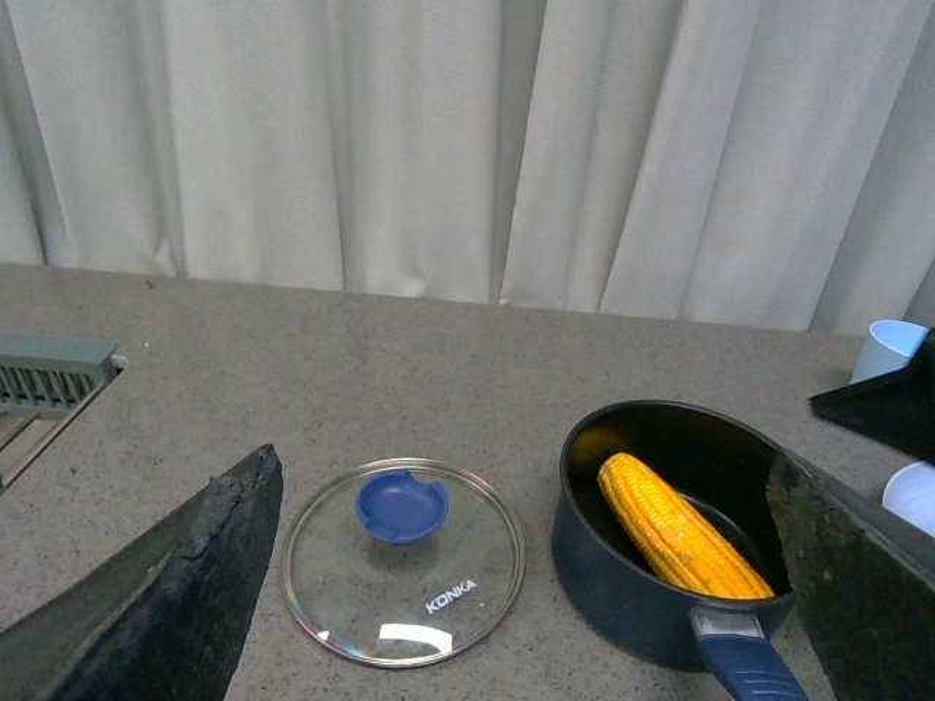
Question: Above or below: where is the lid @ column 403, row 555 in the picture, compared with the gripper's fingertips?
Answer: The lid @ column 403, row 555 appears below the gripper's fingertips in the picture.

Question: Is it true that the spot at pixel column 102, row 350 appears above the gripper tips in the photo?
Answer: Yes.

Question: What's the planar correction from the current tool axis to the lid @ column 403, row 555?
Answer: You'd move 5.4 cm left and 25.6 cm down.

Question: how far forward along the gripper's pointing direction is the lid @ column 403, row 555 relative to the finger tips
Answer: Still 20.6 cm.

